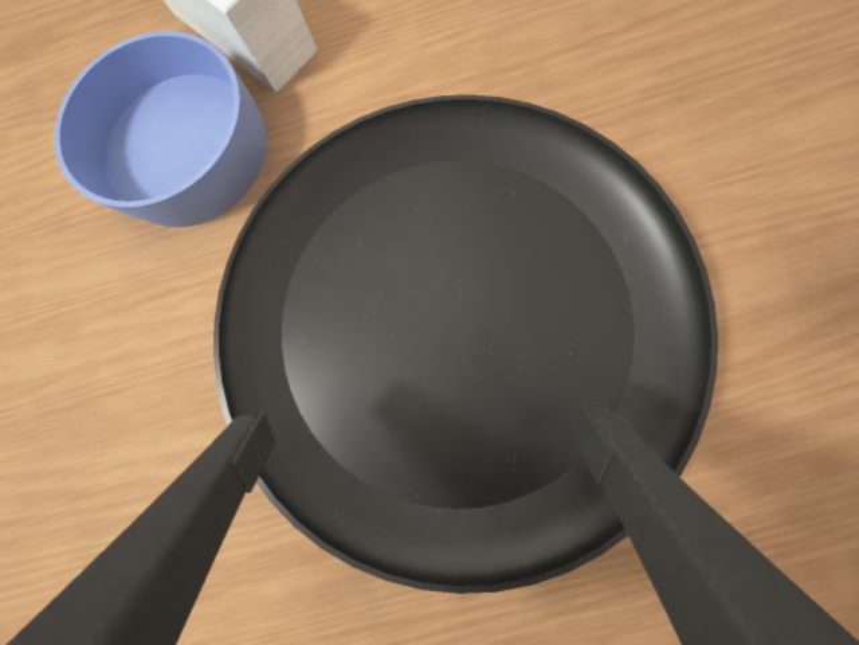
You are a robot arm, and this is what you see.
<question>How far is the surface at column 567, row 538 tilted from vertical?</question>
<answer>46°</answer>
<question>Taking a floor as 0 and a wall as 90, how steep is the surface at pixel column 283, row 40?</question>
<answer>90°</answer>
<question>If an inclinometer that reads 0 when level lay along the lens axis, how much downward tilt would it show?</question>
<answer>80°</answer>
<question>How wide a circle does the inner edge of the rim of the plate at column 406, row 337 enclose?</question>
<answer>19.2 cm</answer>
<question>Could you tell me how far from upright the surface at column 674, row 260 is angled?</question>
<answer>44°</answer>
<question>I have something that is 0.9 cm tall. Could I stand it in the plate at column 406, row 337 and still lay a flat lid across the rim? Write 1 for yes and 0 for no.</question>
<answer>1</answer>
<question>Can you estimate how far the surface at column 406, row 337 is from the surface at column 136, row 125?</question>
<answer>18.7 cm</answer>
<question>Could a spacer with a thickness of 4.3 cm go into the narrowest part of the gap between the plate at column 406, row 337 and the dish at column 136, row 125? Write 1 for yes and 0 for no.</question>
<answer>0</answer>
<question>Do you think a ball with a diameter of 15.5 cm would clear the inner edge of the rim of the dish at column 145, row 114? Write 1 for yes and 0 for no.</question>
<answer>0</answer>
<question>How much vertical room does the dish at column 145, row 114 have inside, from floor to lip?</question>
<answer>1.9 cm</answer>
